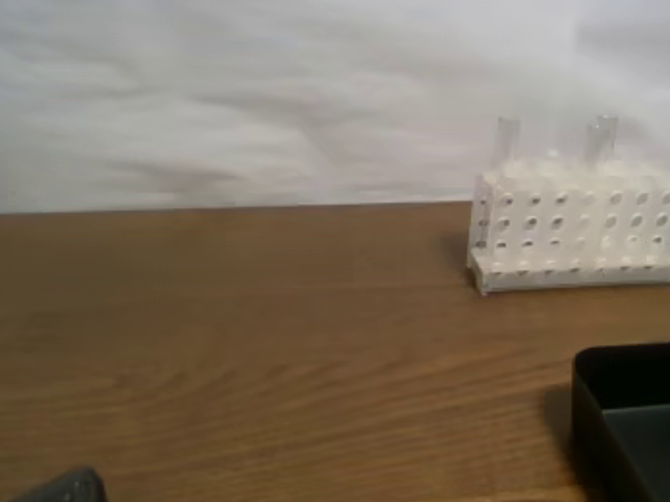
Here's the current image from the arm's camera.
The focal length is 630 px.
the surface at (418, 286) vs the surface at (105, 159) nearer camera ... the surface at (418, 286)
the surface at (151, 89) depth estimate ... 579 mm
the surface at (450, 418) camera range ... 364 mm
